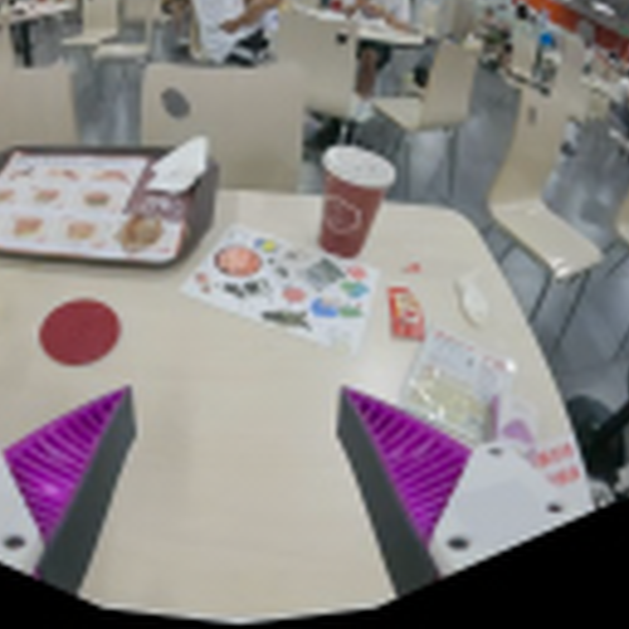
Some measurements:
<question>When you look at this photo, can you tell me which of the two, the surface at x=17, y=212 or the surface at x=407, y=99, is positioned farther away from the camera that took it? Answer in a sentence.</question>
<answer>Seen from the camera, of the surface at x=17, y=212 and the surface at x=407, y=99 the further one is the surface at x=407, y=99.</answer>
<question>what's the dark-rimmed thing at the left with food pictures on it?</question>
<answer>a serving tray with a printed liner</answer>
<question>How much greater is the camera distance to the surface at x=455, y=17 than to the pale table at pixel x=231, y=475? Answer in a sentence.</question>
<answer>Measured from the camera, the surface at x=455, y=17 sits behind the pale table at pixel x=231, y=475 by 14.6 feet.</answer>
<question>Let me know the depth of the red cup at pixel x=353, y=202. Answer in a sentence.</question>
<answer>In camera coordinates, the red cup at pixel x=353, y=202 has a depth of 1.6 feet.</answer>
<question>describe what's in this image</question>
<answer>A gripper with purple ribbed fingers is over a pale table in a busy eatery, with a tray, a cup, a sticker sheet and small packets on it.</answer>
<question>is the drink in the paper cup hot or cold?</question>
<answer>can't tell from the photo</answer>
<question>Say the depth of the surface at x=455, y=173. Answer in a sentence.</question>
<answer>The range from the camera to the surface at x=455, y=173 is 8.9 feet.</answer>
